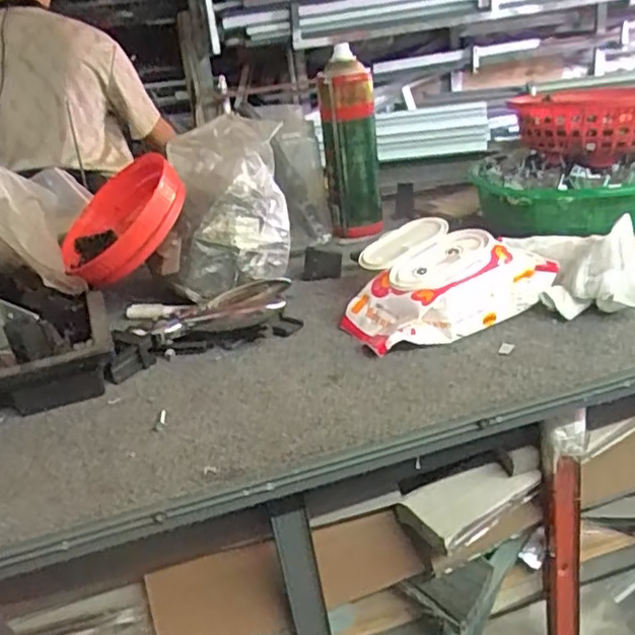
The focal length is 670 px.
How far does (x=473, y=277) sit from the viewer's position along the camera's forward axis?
0.54 metres

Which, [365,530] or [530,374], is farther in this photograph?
[365,530]

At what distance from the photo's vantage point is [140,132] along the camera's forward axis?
1590 mm

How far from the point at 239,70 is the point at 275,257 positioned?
1.35 metres

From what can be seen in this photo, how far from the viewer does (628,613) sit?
0.78m

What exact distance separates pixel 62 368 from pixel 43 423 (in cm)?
4.4

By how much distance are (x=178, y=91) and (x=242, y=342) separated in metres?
1.75

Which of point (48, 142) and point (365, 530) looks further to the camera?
point (48, 142)

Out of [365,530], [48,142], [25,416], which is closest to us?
[25,416]

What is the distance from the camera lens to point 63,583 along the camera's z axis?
1.796 ft

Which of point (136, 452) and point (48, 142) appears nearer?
point (136, 452)

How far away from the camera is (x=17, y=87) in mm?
1395

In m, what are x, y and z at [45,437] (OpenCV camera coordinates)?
(-0.198, 0.087, 0.488)

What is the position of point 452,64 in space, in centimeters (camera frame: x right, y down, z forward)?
(43.2, -80.7, 213.9)

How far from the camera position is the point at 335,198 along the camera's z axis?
80.2cm

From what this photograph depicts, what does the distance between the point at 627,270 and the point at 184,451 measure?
371 millimetres

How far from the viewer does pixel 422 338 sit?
1.786 ft

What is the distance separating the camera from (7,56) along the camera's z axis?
1.34 m

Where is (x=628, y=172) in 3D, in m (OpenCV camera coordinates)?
(0.300, -0.140, 0.648)

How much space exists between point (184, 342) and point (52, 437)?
0.14 meters

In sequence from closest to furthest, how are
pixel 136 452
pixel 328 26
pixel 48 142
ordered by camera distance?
1. pixel 136 452
2. pixel 48 142
3. pixel 328 26

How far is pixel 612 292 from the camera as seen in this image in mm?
540

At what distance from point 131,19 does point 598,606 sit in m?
2.06
